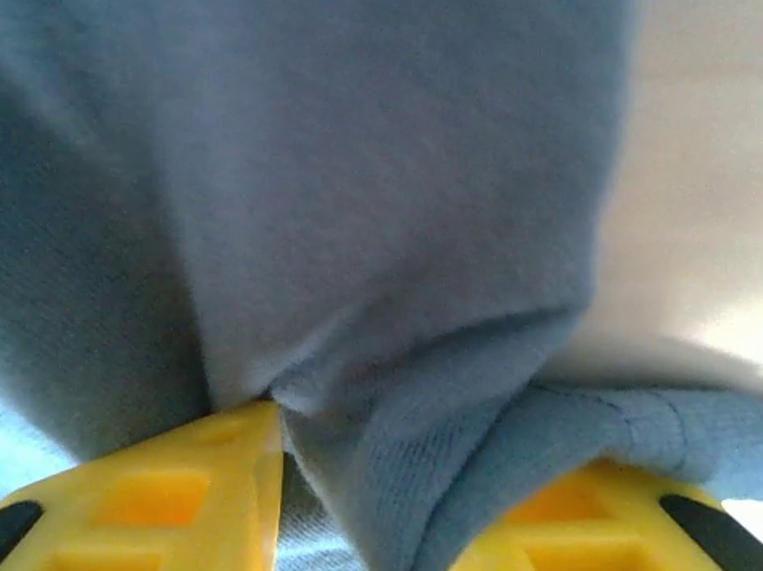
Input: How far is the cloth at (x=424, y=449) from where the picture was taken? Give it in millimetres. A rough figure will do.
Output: 66
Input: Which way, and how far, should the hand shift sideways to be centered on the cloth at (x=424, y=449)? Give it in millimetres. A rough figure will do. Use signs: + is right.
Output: 8
